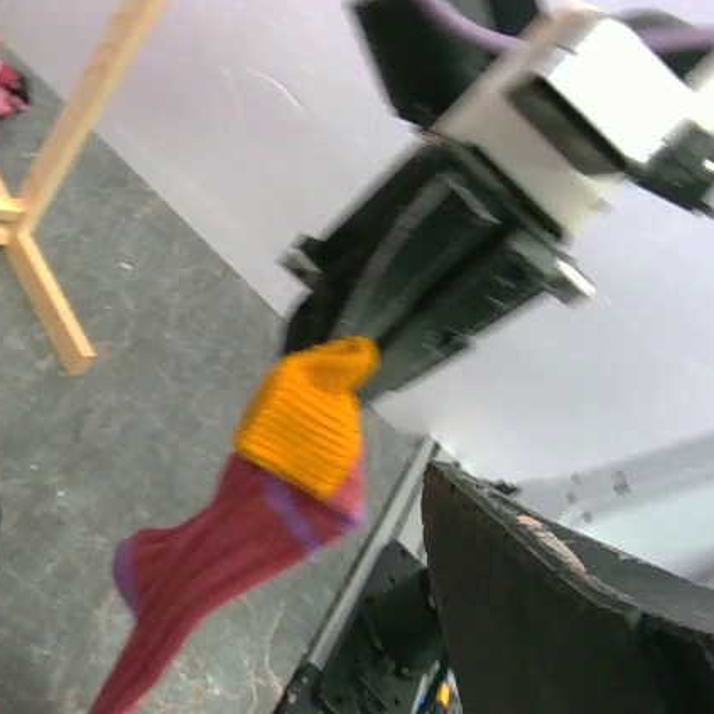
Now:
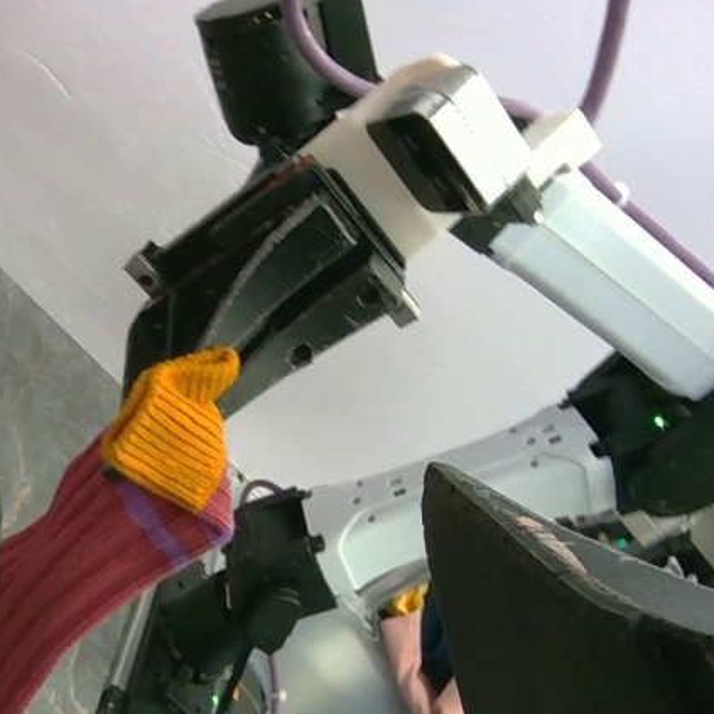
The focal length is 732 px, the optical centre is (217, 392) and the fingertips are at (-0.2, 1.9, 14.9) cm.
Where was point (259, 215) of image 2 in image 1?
[395, 200]
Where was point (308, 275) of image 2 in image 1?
[440, 258]
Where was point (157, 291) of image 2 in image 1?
[315, 283]
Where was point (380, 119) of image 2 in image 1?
[517, 82]
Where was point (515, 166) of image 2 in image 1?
[673, 113]
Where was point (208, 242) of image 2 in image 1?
[351, 231]
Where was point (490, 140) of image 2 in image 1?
[632, 90]
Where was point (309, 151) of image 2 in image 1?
[442, 127]
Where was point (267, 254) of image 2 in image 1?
[403, 239]
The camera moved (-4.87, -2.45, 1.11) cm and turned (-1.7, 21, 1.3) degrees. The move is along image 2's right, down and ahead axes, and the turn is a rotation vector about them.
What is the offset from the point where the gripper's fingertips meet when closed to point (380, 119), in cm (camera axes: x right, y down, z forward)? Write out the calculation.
In image 1: (517, 82)
Lens distortion: small
With the camera's turn undone = (517, 82) rotated by (1.7, -21, -1.3) degrees = (229, 76)
Shift in x = 229 - 380 = -151 px
Pixels from centre = 229 - 217 = 12 px
Depth = (focal length × move right - pixels from centre × move ahead) / shift = (732 × (-4.87) - 12 × 1.11) / (-151) = (-3564.84 - 13.32) / (-151) = -3578.16 / (-151) = 23.7 cm
Right of the camera = (x - centre x) × depth / focal length = (380 - 217) × 23.7 / 732 = 5.3 cm
Down from the camera = (y - centre y) × depth / focal length = (119 - 392) × 23.7 / 732 = -8.8 cm
From the fingertips = (right, down, depth) - fingertips = (5.3, -8.8, 23.7) - (-0.2, 1.9, 14.9) = (5.5, -10.7, 8.8) cm
Between the fingers? no
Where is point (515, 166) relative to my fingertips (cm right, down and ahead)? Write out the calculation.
In image 1: (673, 113)
Lens distortion: small
With the camera's turn undone = (673, 113) rotated by (1.7, -21, -1.3) degrees = (356, 121)
Shift in x = 356 - 515 = -159 px
Pixels from centre = 356 - 217 = 139 px
Depth = (focal length × move right - pixels from centre × move ahead) / shift = (732 × (-4.87) - 139 × 1.11) / (-159) = (-3564.84 - 154.29) / (-159) = -3719.13 / (-159) = 23.4 cm
Right of the camera ≈ 9.6 cm
Down from the camera ≈ -7.3 cm
From the fingertips = (right, down, depth) - fingertips = (9.6, -7.3, 23.4) - (-0.2, 1.9, 14.9) = (9.8, -9.2, 8.5) cm
Between the fingers? no
